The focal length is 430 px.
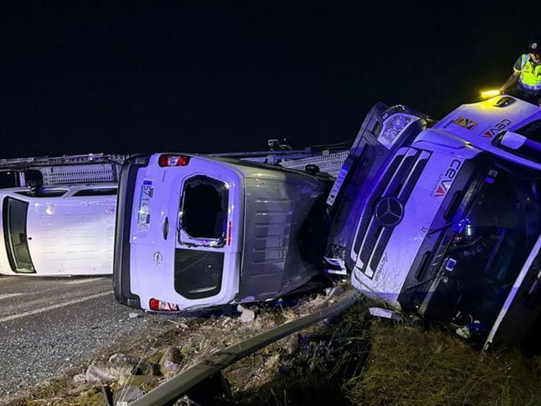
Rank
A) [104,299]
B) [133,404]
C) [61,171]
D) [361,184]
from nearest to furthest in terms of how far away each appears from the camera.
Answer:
[133,404], [361,184], [104,299], [61,171]

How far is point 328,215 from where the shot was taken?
460cm

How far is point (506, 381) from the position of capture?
263cm

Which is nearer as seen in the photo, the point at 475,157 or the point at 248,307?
the point at 475,157

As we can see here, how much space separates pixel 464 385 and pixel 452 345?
55 cm

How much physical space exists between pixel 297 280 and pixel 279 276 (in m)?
0.37

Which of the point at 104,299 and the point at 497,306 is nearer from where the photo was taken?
the point at 497,306

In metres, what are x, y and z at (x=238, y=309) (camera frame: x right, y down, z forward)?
(-0.35, 1.16, 4.64)

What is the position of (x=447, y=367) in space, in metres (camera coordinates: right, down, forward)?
(1.19, 1.11, 2.85)

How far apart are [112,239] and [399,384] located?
467cm

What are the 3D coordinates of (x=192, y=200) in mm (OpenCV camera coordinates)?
(-881, -27, 4817)

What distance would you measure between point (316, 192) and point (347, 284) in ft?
3.62

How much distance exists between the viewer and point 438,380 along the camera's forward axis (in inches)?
108

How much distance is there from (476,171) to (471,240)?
55cm

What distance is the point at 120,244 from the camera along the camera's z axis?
4171 mm

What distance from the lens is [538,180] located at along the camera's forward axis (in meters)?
3.36

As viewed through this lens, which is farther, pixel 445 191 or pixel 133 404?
pixel 445 191

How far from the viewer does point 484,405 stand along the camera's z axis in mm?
2464

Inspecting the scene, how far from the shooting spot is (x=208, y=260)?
13.5ft

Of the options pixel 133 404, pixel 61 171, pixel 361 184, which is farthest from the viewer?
pixel 61 171

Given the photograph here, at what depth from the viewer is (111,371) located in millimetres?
3309

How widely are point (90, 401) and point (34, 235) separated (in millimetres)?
4055

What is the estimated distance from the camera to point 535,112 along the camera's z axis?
3741 millimetres
